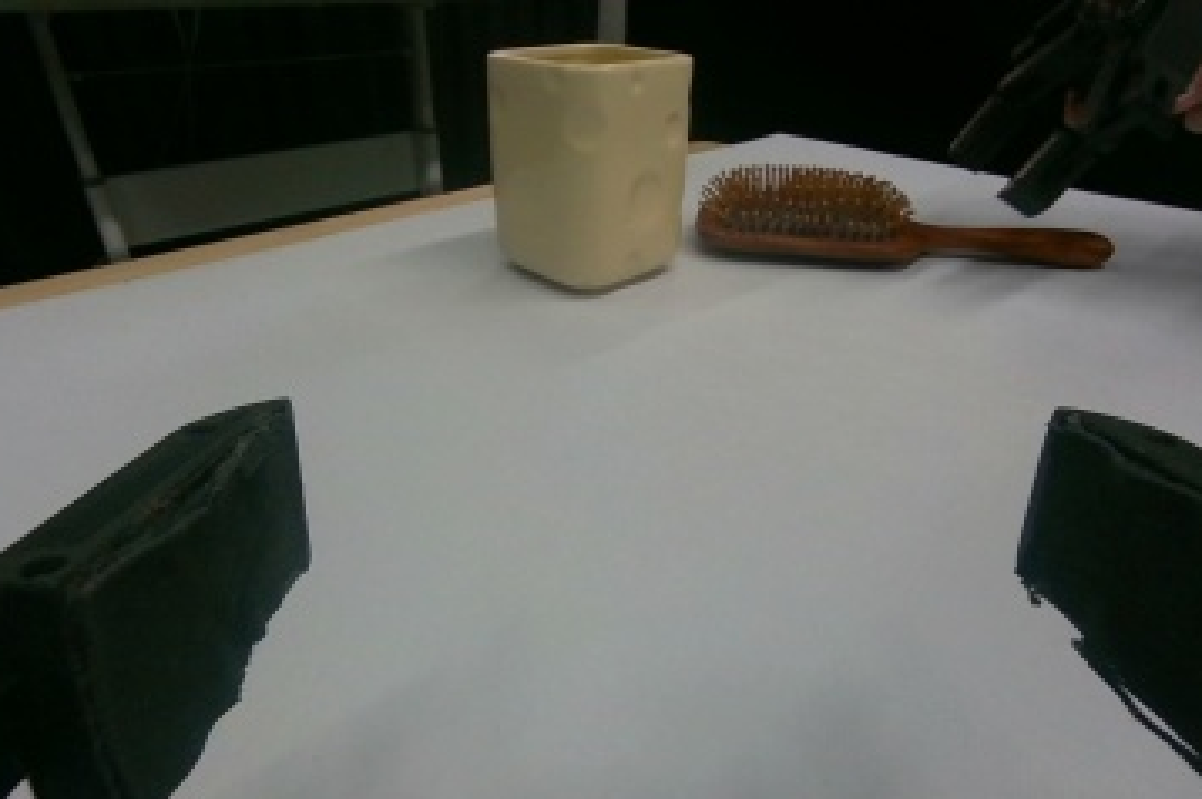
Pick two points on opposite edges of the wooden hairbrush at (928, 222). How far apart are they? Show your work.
Real size ≈ 23.4 cm
Endpoints: (704, 202), (1106, 239)
Size in the image = √((1106 - 704)² + (239 - 202)²) = 404 px
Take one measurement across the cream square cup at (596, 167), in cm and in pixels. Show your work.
Real size ≈ 9.9 cm
Endpoints: (491, 167), (683, 167)
Size in the image = 683 - 491 = 192 px
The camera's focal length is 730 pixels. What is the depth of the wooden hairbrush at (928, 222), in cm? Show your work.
Distance from the camera = focal length · real size / size in the image = 730 · 23.4 / 404 = 42.3 cm
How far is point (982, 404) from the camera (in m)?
0.292
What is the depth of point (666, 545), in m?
0.221
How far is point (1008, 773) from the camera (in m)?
0.159
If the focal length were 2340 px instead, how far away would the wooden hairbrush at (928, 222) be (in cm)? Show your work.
Distance from the camera = focal length · real size / size in the image = 2340 · 23.4 / 404 = 135.5 cm
